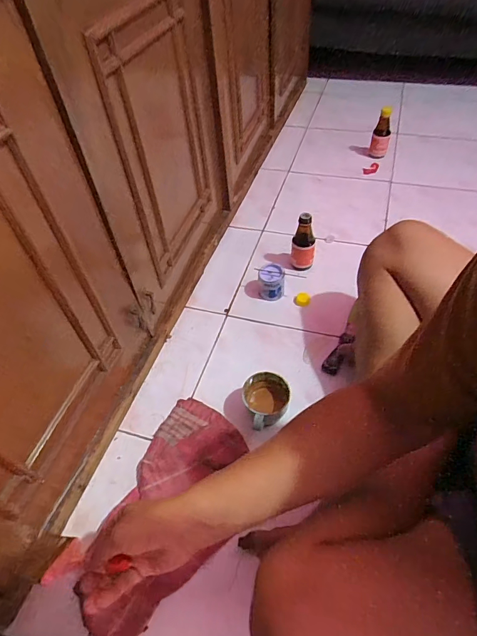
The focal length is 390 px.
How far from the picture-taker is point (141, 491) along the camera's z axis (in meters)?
0.613

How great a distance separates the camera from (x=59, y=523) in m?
0.589

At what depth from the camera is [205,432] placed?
2.177 ft

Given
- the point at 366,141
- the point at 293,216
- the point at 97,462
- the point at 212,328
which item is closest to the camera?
the point at 97,462

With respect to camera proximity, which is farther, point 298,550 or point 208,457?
point 208,457

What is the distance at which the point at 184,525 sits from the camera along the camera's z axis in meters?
0.404

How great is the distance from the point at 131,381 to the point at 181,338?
0.490ft

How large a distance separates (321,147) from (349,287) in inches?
26.88

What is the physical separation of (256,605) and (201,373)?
43.2 cm

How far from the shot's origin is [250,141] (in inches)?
44.90

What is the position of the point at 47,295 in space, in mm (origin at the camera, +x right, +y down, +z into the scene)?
(-244, -29, 502)

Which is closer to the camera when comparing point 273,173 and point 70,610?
point 70,610

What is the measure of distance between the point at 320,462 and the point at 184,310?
0.530m

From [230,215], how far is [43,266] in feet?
2.286

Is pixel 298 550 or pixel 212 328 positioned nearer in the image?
pixel 298 550

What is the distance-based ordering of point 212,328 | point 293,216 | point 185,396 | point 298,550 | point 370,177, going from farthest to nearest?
1. point 370,177
2. point 293,216
3. point 212,328
4. point 185,396
5. point 298,550

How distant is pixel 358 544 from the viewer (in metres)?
0.394

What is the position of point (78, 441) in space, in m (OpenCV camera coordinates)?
(-0.252, 0.195, 0.619)

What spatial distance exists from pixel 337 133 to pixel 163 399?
1183 millimetres

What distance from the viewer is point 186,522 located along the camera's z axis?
404 millimetres

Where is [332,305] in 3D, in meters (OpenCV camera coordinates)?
(0.208, -0.027, 0.872)

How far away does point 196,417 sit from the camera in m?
0.697

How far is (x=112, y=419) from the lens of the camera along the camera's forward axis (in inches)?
26.73
